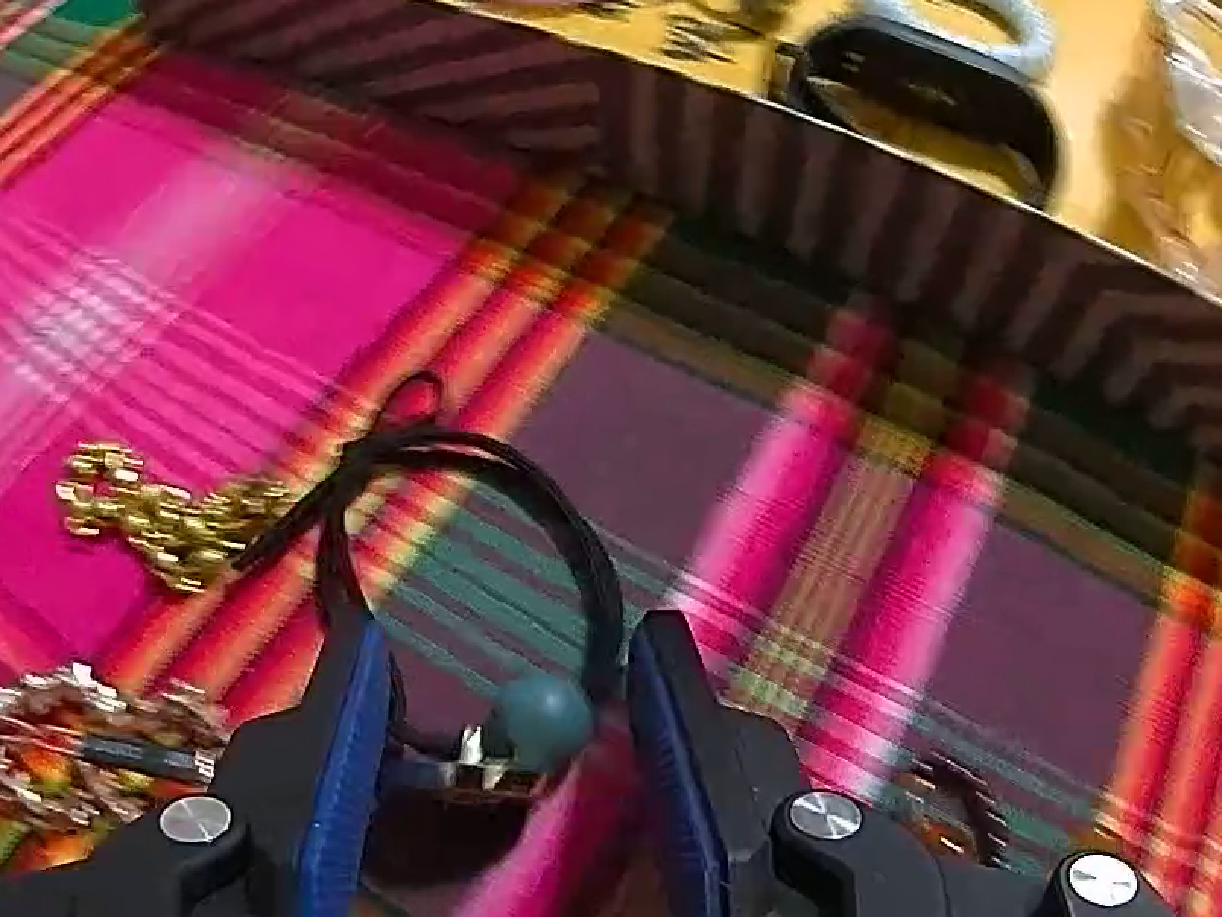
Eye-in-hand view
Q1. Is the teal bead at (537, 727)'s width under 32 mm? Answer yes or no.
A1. Yes.

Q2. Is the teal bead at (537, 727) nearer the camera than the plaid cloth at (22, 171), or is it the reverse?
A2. The teal bead is closer.

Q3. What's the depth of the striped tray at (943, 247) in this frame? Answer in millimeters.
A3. About 144 mm from the camera.

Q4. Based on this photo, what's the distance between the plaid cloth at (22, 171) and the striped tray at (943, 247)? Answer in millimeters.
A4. Around 204 mm, point to point.

